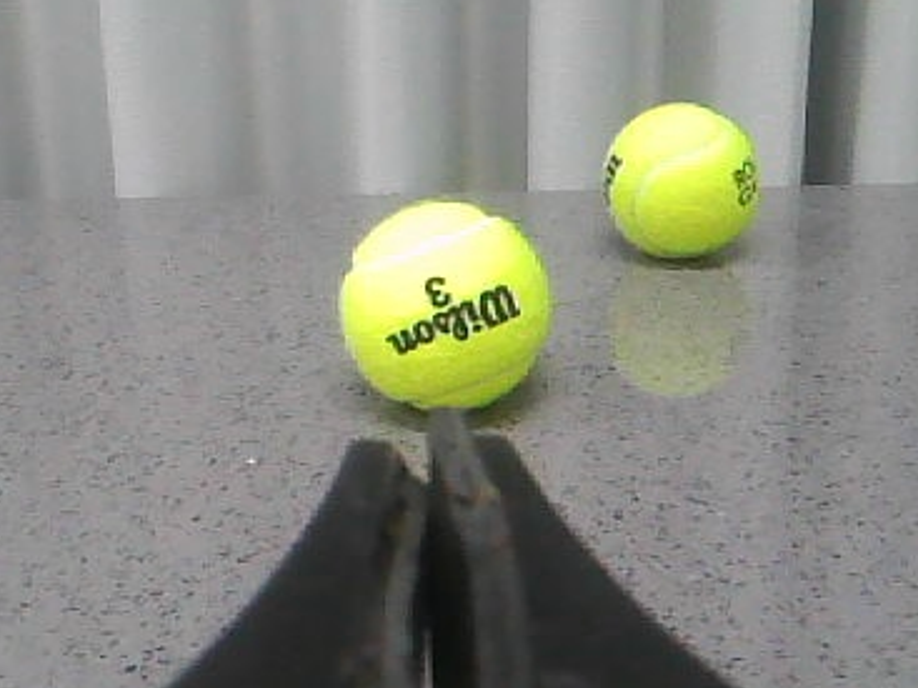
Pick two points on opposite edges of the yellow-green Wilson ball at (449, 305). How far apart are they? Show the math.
Actual size ≈ 6.8 cm
Endpoints: (341, 305), (554, 305)
Size in pixels = 554 − 341 = 213 px
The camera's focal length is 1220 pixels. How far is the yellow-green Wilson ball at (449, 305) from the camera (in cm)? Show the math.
Distance from the camera = focal length × actual size / size in pixels = 1220 × 6.8 / 213 = 38.9 cm
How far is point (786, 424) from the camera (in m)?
0.389
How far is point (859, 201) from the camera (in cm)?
63.7
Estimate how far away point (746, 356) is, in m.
0.441
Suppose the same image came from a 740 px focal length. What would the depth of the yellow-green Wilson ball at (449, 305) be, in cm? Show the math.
Distance from the camera = focal length × actual size / size in pixels = 740 × 6.8 / 213 = 23.6 cm
